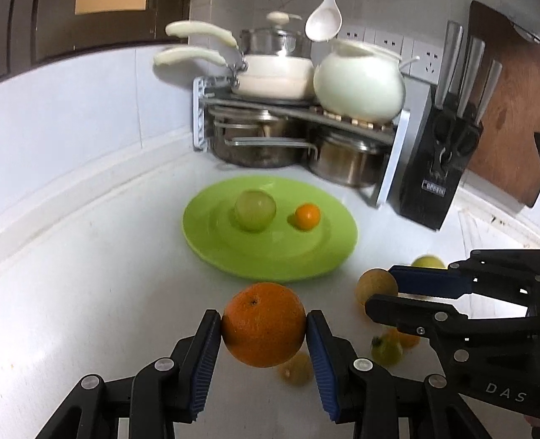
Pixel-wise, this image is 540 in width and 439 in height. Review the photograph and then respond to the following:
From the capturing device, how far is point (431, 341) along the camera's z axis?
0.311 ft

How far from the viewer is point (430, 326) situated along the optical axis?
98 millimetres

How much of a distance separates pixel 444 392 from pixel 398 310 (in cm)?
6.9

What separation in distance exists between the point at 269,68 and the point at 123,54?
25.5 centimetres

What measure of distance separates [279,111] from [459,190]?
16.83 inches

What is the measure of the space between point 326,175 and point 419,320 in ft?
1.27

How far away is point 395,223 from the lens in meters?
0.38

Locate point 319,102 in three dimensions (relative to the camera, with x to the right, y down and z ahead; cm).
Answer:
(8.9, -21.4, 42.8)

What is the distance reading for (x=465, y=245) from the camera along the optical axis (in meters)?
0.36

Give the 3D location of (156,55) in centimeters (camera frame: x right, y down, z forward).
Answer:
(-19.4, -29.6, 35.5)

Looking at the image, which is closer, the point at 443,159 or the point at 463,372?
the point at 463,372

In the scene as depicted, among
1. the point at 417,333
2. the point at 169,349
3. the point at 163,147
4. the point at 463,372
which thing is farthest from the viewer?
the point at 163,147

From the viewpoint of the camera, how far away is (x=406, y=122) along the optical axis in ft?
1.01

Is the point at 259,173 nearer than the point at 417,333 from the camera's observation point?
No

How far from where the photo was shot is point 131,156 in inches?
16.19

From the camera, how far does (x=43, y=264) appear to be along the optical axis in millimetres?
235

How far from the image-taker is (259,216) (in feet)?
0.97

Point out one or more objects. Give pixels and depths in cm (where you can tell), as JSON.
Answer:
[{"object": "green fruit", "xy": [254, 209], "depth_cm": 29.5}, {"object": "small orange", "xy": [307, 217], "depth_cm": 31.4}, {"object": "wooden cutting board", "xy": [518, 105]}, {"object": "pot rack", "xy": [350, 127], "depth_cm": 36.1}, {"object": "black knife block", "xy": [436, 167], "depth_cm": 34.0}, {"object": "green plate", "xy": [224, 243], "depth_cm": 29.1}]
